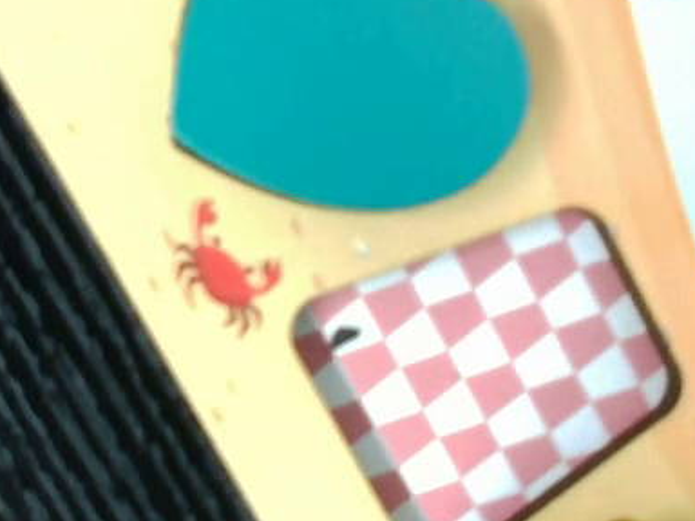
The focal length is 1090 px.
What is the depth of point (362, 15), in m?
0.106
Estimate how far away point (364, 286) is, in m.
0.119
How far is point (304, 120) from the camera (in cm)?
10.8
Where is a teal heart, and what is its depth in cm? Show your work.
Location: (350, 71)
Edges: (178, 84), (527, 84)
Size in the image = 527 − 178 = 349 px
Real size ≈ 3.4 cm
Distance = focal length × real size ÷ size in the image = 1090 × 3.4 ÷ 349 = 10.6 cm
